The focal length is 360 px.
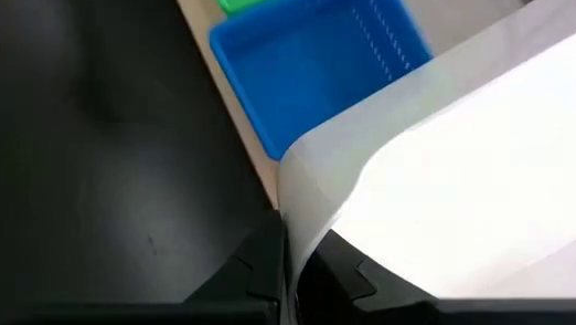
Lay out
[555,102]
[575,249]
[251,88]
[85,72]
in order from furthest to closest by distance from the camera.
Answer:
[85,72]
[251,88]
[575,249]
[555,102]

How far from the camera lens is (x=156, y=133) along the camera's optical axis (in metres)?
0.373

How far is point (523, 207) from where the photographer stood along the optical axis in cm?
16.5

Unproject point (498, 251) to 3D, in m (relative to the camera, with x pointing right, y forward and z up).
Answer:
(0.094, 0.169, -0.040)

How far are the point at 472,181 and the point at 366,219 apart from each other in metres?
0.049

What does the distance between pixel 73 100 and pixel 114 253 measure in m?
0.164

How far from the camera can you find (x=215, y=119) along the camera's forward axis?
385 millimetres

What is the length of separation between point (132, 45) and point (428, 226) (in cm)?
35.2

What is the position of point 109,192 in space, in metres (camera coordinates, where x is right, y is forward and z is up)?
(-0.182, 0.358, -0.031)

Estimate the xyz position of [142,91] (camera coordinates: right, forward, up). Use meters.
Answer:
(-0.154, 0.376, 0.075)

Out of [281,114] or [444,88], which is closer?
[444,88]

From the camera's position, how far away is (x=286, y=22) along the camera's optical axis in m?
0.327

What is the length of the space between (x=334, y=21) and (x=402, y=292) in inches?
12.73

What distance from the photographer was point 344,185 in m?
0.084

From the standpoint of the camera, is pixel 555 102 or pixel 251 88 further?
pixel 251 88

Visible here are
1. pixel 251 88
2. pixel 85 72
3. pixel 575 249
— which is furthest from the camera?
pixel 85 72

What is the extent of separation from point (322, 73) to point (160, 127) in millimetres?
175

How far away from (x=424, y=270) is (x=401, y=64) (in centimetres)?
21.9

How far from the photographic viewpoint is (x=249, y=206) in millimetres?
380

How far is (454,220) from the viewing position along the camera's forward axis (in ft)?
0.512

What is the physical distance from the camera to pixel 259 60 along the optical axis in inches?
13.13

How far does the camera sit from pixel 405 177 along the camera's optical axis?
14.1cm
